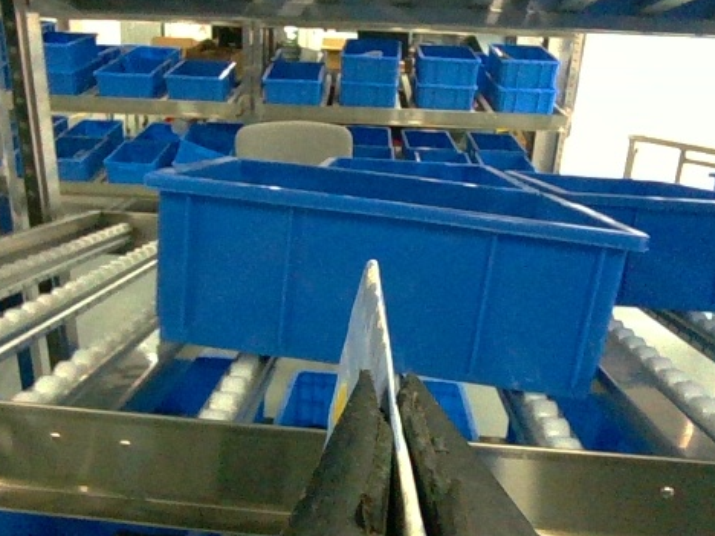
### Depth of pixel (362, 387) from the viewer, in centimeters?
9.2 cm.

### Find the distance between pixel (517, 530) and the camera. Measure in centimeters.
6.9 cm.

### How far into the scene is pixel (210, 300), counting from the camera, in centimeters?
61.7 cm.

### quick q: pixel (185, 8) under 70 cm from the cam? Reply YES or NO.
NO.

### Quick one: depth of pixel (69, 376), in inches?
23.6 in.

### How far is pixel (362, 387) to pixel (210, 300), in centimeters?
54.6 cm.

